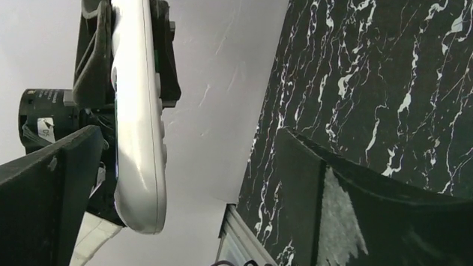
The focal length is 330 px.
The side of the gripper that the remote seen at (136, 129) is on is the left.
